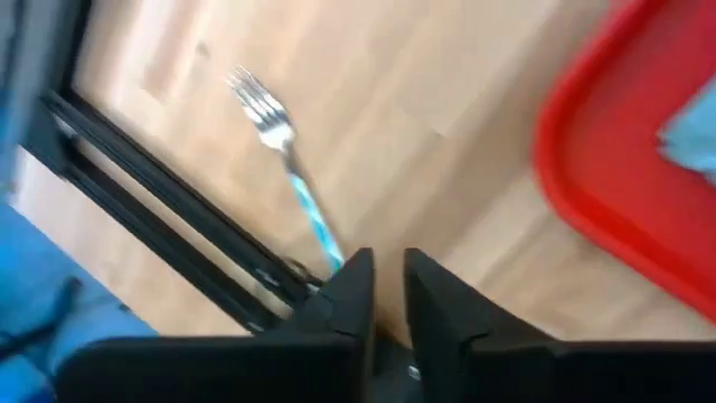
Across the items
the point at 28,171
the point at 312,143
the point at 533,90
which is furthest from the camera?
the point at 28,171

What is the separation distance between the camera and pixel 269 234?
33.2 centimetres

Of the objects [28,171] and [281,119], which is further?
[28,171]

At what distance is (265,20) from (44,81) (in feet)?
0.782

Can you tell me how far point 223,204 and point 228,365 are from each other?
0.325 m

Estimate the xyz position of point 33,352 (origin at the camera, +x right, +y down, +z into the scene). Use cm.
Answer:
(-185.1, 83.2, 202.6)

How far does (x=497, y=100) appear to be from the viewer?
245 millimetres

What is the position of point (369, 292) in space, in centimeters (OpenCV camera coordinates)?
(0.2, 1.9, 8.0)

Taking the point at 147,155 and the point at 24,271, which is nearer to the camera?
the point at 147,155

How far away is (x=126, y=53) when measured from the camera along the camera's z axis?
0.325m

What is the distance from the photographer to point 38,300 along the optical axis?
196.0 centimetres

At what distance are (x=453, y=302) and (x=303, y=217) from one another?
254 mm

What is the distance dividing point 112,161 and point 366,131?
0.253 m

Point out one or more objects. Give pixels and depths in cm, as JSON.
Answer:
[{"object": "fork", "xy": [309, 206], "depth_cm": 30.7}]

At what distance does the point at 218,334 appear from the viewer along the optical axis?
1.232 ft

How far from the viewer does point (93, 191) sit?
1.182ft

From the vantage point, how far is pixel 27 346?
2.009 m

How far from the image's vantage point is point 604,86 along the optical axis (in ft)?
0.730
